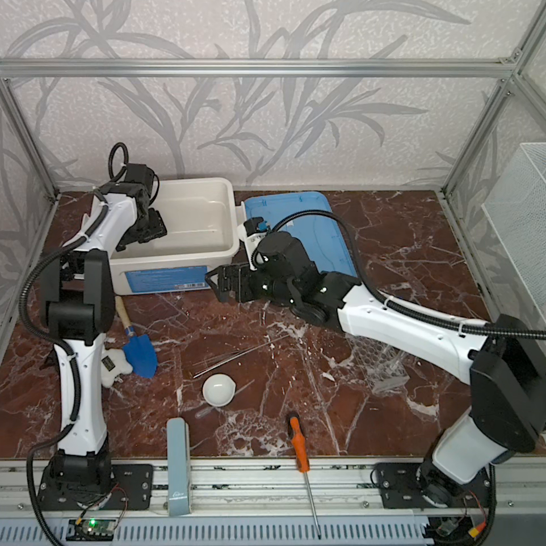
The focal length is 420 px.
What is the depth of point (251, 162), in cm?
121.5
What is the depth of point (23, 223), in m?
1.136
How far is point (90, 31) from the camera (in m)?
0.918
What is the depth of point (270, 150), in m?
1.184
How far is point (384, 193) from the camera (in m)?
1.233
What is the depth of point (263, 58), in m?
0.978
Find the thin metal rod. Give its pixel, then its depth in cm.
(273, 338), 94.2 cm
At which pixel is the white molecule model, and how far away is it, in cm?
(113, 362), 86.2 cm
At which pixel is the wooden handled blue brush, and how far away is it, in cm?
(139, 349), 91.8 cm
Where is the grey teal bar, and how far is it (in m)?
(178, 429), 0.763 m
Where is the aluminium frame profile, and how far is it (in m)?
(4, 70), 0.955 m
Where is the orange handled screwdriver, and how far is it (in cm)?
(295, 421), 80.5 cm
